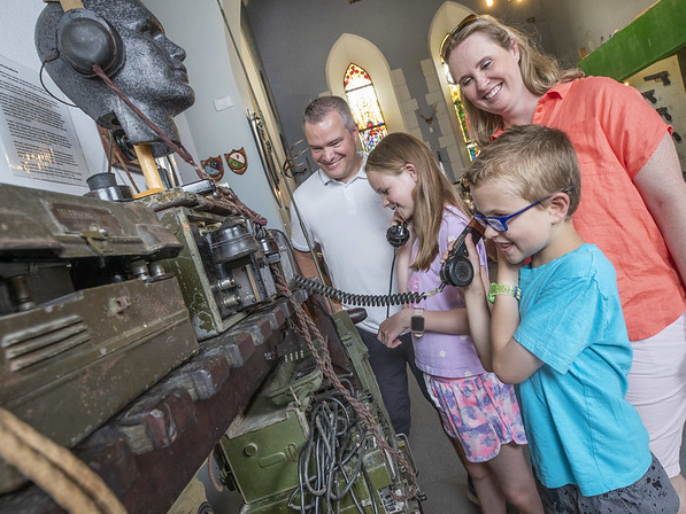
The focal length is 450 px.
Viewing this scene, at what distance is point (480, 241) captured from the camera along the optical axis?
1.43m

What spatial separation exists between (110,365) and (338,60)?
35.0 feet

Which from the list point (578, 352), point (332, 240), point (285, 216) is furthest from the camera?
point (285, 216)

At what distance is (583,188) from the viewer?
1.25 m

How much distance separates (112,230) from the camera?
0.63 meters

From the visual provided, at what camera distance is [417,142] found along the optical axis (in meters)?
1.62

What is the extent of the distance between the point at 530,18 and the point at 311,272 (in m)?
9.13

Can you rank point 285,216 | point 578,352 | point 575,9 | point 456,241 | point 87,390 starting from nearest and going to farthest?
point 87,390, point 578,352, point 456,241, point 285,216, point 575,9

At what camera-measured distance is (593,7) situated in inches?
274

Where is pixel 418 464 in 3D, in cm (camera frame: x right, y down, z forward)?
(48, 131, 281)

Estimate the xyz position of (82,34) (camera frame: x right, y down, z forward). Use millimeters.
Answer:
(-583, -496, 1011)

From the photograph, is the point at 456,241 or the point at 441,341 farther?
the point at 441,341

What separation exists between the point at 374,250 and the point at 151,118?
1148 millimetres

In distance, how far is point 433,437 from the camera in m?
3.09

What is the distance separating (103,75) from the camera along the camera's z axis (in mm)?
1054

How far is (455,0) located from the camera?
9.95m

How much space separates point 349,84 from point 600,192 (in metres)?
10.0

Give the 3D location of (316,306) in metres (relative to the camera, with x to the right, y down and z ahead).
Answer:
(-0.10, 0.19, 1.66)

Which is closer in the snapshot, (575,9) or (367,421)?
(367,421)

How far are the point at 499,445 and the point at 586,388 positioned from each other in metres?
0.52

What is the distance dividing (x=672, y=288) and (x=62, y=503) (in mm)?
1407

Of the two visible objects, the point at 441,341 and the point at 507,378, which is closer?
the point at 507,378

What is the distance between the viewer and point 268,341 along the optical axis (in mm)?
1117
